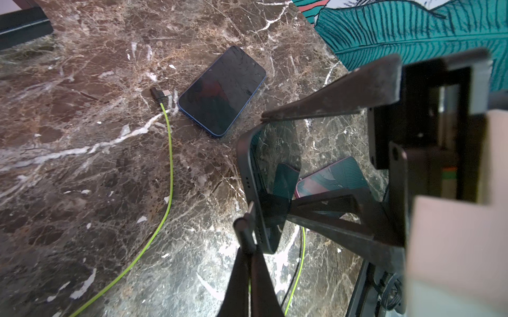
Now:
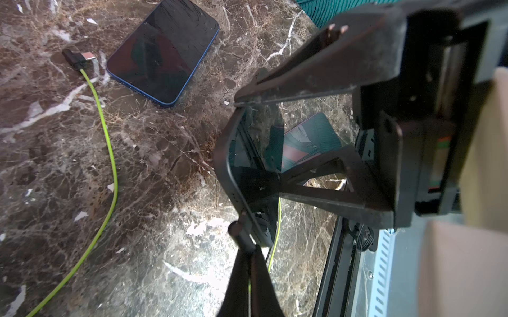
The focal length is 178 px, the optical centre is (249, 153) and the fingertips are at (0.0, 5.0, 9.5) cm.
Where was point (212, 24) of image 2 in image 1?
[259, 72]
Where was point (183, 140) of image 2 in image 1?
[225, 167]
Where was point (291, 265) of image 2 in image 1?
[310, 307]
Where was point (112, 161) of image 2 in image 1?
[171, 177]
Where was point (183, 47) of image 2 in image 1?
[234, 89]
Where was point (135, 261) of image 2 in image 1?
[174, 268]
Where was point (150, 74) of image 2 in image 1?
[208, 110]
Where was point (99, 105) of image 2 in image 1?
[169, 131]
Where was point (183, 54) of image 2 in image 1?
[234, 95]
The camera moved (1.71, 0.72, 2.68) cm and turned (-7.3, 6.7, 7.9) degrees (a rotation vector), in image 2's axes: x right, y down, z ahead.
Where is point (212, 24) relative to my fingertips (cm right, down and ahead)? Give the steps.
In image 1: (259, 72)
Lens distortion: small, but non-square pixels can throw off triangulation
Estimated depth ≈ 24.6 cm
Right of the camera ≈ -5.1 cm
Down from the camera ≈ -16.6 cm
Offset = (right, down, depth) − fingertips = (-5.1, -16.6, 24.6) − (0.0, 5.0, 9.5) = (-5.1, -21.6, 15.1) cm
Would closing now pinch that exact spot? no
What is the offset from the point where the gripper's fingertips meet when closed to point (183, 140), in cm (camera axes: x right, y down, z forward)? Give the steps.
In image 1: (225, 167)
Lens distortion: small
Without the rotation = (225, 167) rotated by (7.3, -6.7, -7.9) degrees = (204, 149)
Parallax in x = 204 − 183 = 21 px
Pixels from centre = 204 − 249 = -45 px
Depth = (focal length × move right − pixels from centre × move ahead) / parallax = (178 × 1.71 − (-45) × 2.68) / 21 = (304.38 − (-120.6)) / 21 = 424.98 / 21 = 20.2 cm
Right of the camera = (x − centre x) × depth / focal length = (183 − 249) × 20.2 / 178 = -7.5 cm
Down from the camera = (y − centre y) × depth / focal length = (140 − 153) × 20.2 / 178 = -1.5 cm
Offset = (right, down, depth) − fingertips = (-7.5, -1.5, 20.2) − (0.0, 5.0, 9.5) = (-7.5, -6.5, 10.7) cm
Would closing now pinch that exact spot? no
